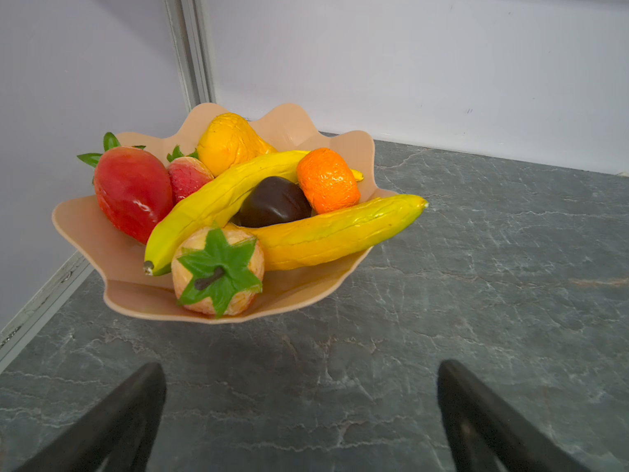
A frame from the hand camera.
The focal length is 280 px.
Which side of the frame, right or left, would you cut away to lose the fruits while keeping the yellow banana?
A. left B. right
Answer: A
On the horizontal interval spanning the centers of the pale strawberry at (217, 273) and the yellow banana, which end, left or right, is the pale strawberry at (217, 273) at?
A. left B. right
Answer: A
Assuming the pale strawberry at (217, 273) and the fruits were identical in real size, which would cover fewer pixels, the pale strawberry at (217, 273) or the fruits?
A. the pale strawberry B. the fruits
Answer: B
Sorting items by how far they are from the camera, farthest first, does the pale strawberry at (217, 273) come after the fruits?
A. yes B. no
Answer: A
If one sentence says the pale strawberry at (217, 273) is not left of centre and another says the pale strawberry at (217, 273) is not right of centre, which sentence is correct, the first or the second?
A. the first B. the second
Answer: B
